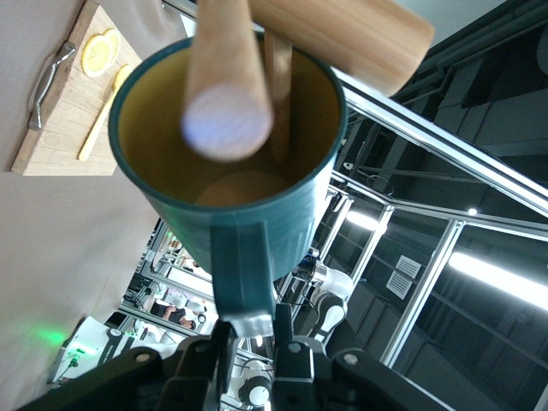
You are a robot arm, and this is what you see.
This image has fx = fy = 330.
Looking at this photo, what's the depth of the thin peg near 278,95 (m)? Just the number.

0.128

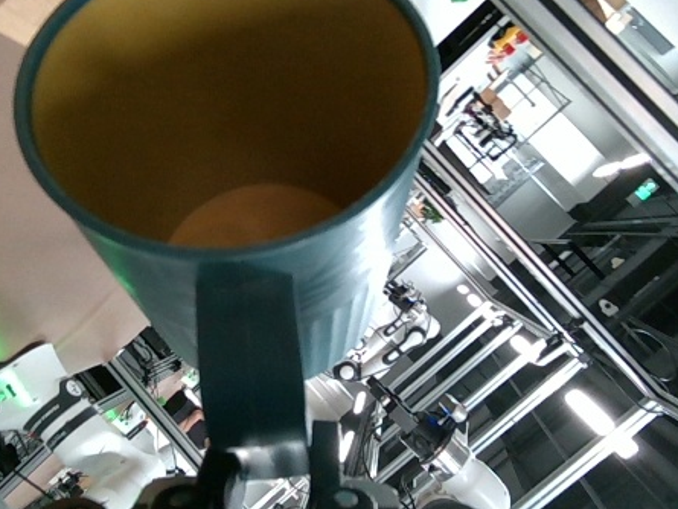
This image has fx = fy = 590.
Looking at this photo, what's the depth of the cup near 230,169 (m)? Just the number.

0.173

